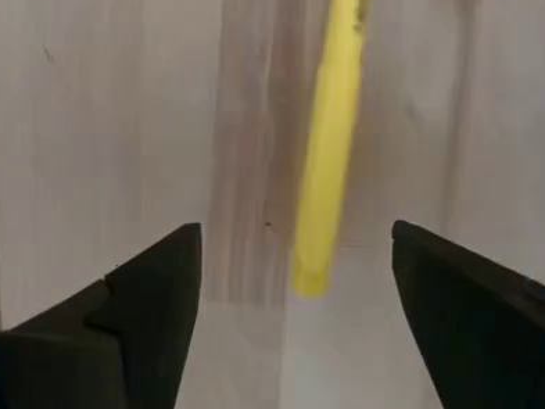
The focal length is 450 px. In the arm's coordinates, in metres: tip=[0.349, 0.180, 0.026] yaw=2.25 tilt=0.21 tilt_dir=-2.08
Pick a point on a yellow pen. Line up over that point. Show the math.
Yellow pen: at (334, 107)
Spot straight below the gripper: (296, 223)
Offset right in the picture: about 0.009 m
Offset up in the picture: about 0.032 m
Picture right, in the arm's axes = (cos(yaw), sin(yaw)) = (cos(2.25), sin(2.25)) = (-0.628, 0.778)
Picture up, in the arm's axes = (-sin(yaw), cos(yaw)) = (-0.778, -0.628)
Move = offset right * picture right + offset up * picture up = 0.009 * (-0.628, 0.778) + 0.032 * (-0.778, -0.628) = (-0.031, -0.013) m
Goal = tip + move = (0.349, 0.180) + (-0.031, -0.013) = (0.318, 0.167) m
Length of the move = sqrt((-0.031)^2 + (-0.013)^2) = 0.034 m
Lined up already (within 0.02 m)? 0.034 >= 0.02, so no
